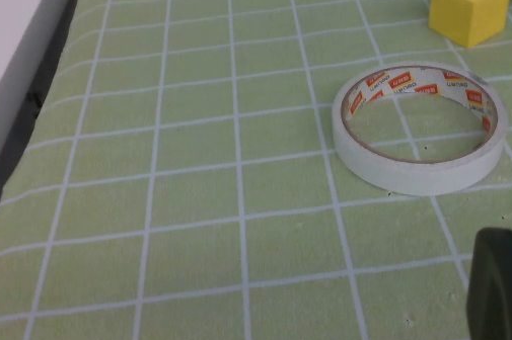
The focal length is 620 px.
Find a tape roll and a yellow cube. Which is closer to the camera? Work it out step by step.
Tape roll: at (414, 177), depth ≈ 31.1 cm
Yellow cube: at (469, 0), depth ≈ 39.4 cm
Compare the depths: 31.1 < 39.4
Closer to the camera: tape roll
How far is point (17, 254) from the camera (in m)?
0.31
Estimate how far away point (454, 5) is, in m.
0.41
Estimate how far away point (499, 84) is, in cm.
38.3
